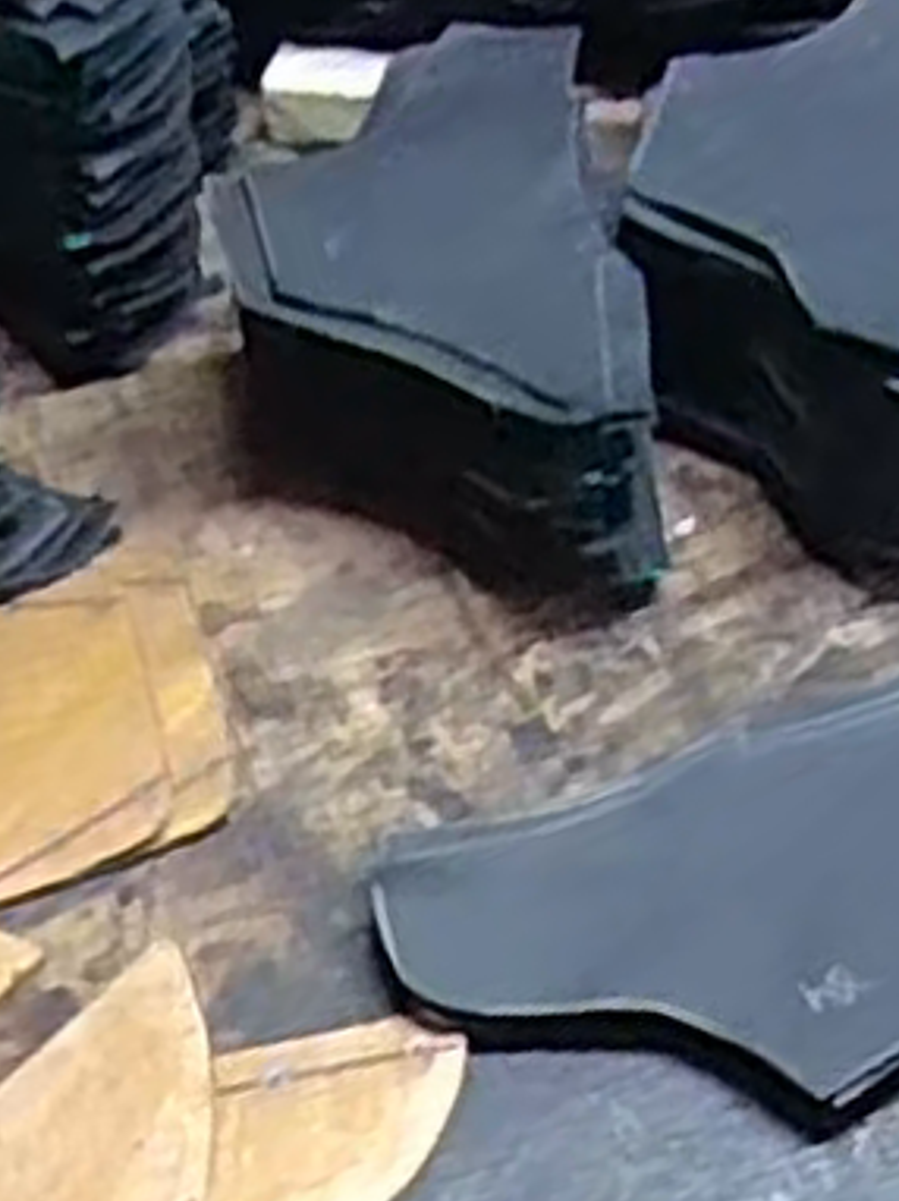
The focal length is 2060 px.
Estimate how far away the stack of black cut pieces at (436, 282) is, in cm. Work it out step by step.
Endpoints: (533, 31), (537, 585)
Actual size ≈ 13.2 cm
Apparent size = √((537 − 533)² + (585 − 31)²) = 554 px
Depth = focal length × actual size / apparent size = 2060 × 13.2 / 554 = 49.1 cm
